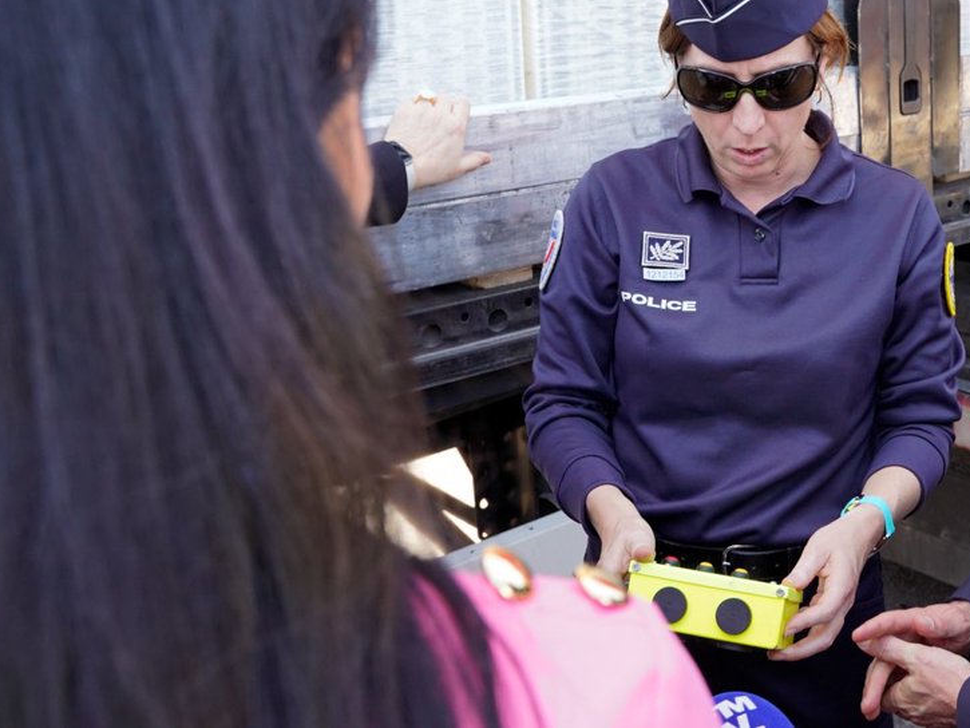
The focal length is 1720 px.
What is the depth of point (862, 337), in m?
1.756
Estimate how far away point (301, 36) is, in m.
0.923
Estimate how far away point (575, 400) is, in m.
1.786
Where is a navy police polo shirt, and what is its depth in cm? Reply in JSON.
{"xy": [741, 343], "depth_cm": 173.1}
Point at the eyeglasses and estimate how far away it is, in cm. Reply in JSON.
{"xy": [735, 88], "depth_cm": 177.6}
